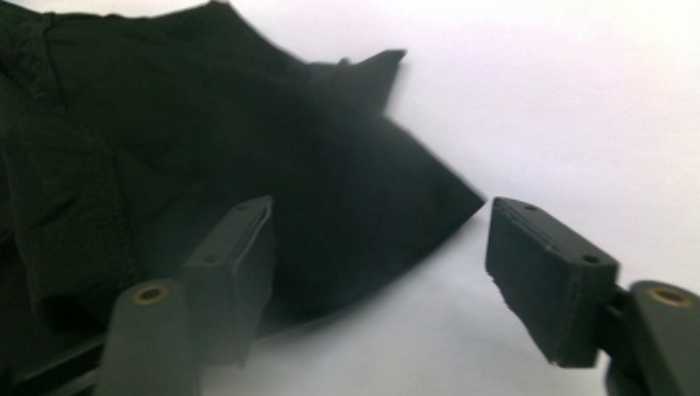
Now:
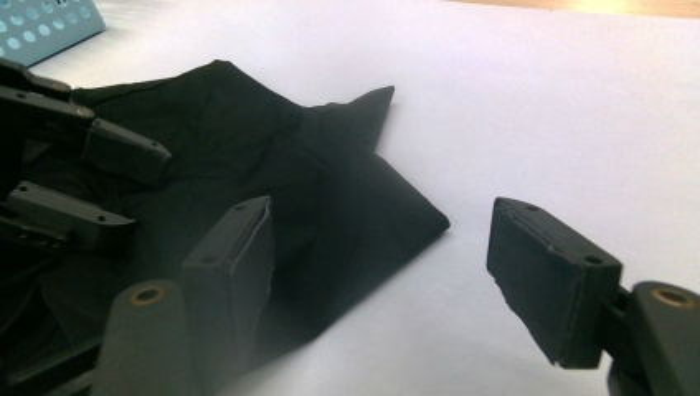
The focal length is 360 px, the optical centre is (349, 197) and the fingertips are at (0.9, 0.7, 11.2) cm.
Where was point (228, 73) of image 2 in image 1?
[227, 18]
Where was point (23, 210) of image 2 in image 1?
out of view
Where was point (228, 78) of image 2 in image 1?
[226, 24]
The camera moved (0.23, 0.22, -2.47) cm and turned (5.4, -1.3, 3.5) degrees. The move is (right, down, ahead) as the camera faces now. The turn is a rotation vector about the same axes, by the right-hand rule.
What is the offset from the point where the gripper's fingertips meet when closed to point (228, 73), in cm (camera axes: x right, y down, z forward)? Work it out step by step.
Match in image 1: (227, 18)
Lens distortion: small
Corrected for the turn = (227, 18) rotated by (-5.4, 1.3, -3.5) degrees = (231, 67)
Shift in y = 67 − 73 = -6 px, too small to triangulate
Estimated depth ≈ 26.8 cm
Right of the camera = (x − centre x) × depth ÷ focal length = (228 − 349) × 26.8 ÷ 360 = -9.0 cm
Down from the camera = (y − centre y) × depth ÷ focal length = (73 − 197) × 26.8 ÷ 360 = -9.2 cm
Offset = (right, down, depth) − fingertips = (-9.0, -9.2, 26.8) − (0.9, 0.7, 11.2) = (-9.9, -9.9, 15.6) cm
Between the fingers? no
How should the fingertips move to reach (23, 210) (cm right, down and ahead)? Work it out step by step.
Match in image 1: out of view, so can't triangulate
Estimated depth ≈ 15.3 cm
Right of the camera ≈ -14.0 cm
Down from the camera ≈ 0.6 cm
Offset = (right, down, depth) − fingertips = (-14.0, 0.6, 15.3) − (0.9, 0.7, 11.2) = (-14.9, -0.1, 4.1) cm
Between the fingers? no
